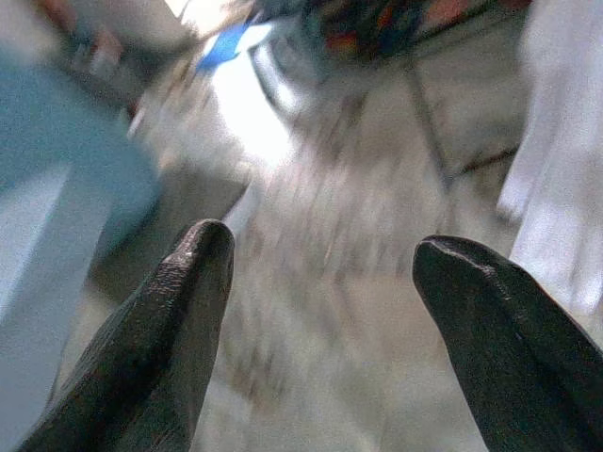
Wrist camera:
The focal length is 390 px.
| camera-to-pixel (336,345) distance | 92.0 cm. |
| camera-to-pixel (350,296) distance | 98.1 cm. |
| est. distance pixel (490,327) to pixel (336,345) | 89.2 cm. |
| pixel (58,249) distance from lens | 27.5 cm. |
| real distance pixel (303,276) to pixel (224,266) | 99.7 cm. |
| viewer distance to pixel (224,266) | 9.3 cm. |
| line length pixel (350,296) to pixel (464,367) | 91.6 cm. |
| camera depth of pixel (464,367) | 8.1 cm. |
